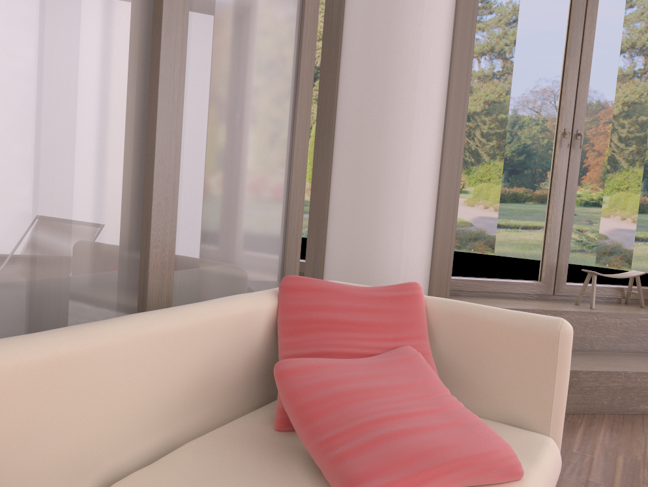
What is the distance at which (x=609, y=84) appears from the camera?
12.4 feet

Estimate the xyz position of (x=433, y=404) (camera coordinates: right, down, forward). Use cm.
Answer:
(27, 40, 143)

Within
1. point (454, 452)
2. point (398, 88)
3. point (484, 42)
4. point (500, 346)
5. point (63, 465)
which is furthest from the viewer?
point (484, 42)

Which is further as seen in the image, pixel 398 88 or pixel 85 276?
pixel 398 88

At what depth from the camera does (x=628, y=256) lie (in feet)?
12.9

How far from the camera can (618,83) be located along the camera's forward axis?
3779 millimetres

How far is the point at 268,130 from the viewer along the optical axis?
205cm

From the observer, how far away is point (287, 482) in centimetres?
126

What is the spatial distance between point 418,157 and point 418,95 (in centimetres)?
33

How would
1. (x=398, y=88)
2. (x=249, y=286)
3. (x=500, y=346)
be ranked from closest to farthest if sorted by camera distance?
(x=500, y=346), (x=249, y=286), (x=398, y=88)

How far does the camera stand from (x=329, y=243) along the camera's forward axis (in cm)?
347

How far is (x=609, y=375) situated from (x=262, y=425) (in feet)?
7.61

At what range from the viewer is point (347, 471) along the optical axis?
3.88 ft

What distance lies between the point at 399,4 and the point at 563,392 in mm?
2329

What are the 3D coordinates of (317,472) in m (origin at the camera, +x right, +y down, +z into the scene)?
(-0.02, 0.52, 1.31)

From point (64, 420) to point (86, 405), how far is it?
0.17 feet

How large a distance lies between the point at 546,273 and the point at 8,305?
10.8 feet

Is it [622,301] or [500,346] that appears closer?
[500,346]

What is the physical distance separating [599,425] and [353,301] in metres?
1.92

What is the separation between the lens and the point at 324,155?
3.43 metres

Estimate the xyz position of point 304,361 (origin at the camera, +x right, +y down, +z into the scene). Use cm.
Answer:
(-5, 30, 148)

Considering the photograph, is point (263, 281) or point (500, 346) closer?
point (500, 346)

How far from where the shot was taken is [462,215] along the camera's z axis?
3669 millimetres
